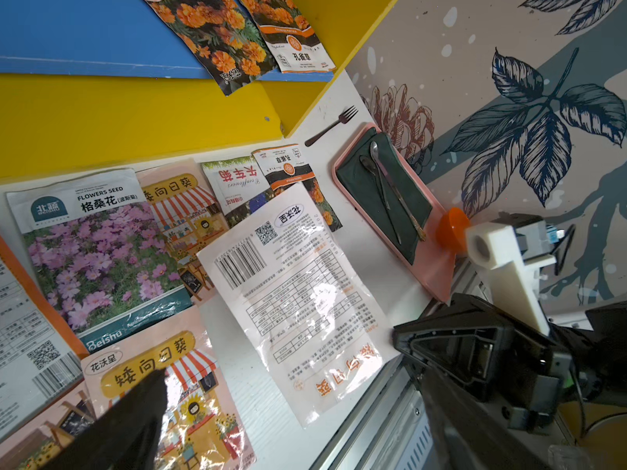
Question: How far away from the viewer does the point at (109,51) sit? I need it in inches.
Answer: about 7.6 in

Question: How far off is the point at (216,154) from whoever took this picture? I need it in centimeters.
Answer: about 39.3 cm

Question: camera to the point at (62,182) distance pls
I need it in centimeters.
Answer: about 26.1 cm

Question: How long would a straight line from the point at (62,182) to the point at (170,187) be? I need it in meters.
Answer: about 0.106 m

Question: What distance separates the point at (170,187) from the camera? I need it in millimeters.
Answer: about 331 mm

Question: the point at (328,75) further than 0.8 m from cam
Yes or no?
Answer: no

